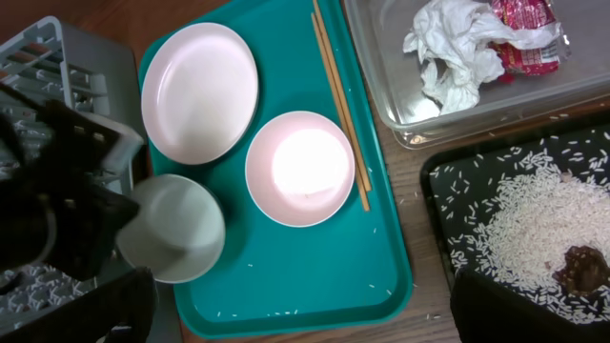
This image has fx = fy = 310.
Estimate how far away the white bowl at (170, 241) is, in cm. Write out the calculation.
Actual size ~ 12.5 cm
Edge pixels: (157, 279), (191, 180)
Apparent size = sqrt((191 - 157)**2 + (279 - 180)**2) = 105 px
Distance = focal length * actual size / apparent size = 310 * 12.5 / 105 = 36.9 cm
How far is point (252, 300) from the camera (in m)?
0.385
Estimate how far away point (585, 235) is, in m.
0.269
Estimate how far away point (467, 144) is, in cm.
30.9
